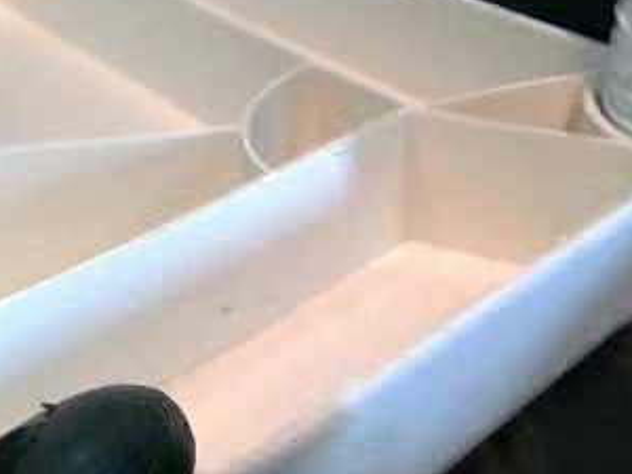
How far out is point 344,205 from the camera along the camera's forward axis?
0.570 ft

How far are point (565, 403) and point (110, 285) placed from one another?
8.5 cm

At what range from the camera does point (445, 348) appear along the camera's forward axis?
11.8cm

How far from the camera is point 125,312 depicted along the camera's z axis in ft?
0.47

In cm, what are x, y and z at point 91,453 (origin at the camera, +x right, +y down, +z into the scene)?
(-2.1, 2.0, 7.8)

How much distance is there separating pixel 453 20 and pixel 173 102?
0.271 feet

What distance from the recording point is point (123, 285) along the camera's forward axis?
14.2 centimetres

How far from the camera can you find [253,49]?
22.0cm

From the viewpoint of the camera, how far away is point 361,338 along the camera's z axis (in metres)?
0.17

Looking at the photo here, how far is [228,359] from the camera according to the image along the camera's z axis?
0.534ft

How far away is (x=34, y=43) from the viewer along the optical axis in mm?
280

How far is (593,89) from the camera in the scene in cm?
17.8

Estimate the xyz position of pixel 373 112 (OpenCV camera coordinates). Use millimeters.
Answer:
(13, -28, 194)

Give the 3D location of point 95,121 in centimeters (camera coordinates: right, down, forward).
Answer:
(-6.1, -3.2, 24.4)

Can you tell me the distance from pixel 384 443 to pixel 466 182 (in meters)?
0.07

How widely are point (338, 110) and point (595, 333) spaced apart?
8.1cm

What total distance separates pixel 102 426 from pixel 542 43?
148 millimetres
